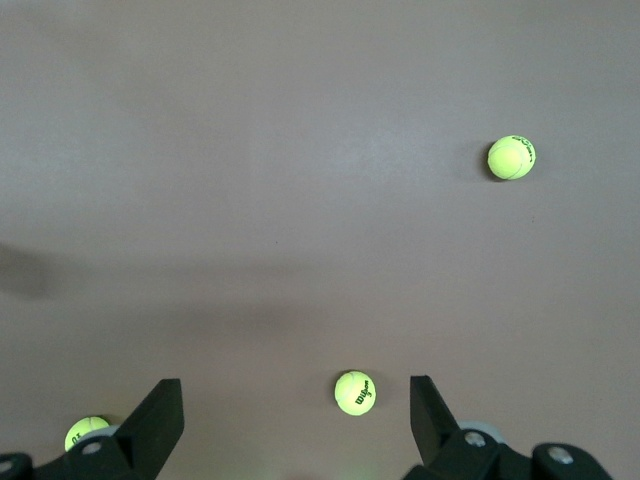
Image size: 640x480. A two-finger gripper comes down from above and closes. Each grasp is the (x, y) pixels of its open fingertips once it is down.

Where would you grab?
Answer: [[503, 131], [511, 185]]

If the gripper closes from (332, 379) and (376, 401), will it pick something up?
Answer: Yes

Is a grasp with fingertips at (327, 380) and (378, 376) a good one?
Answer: No

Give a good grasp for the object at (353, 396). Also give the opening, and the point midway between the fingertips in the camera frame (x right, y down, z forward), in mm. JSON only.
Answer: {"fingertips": [[329, 393], [380, 386]], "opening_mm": 85, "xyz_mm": [54, 247, 642]}

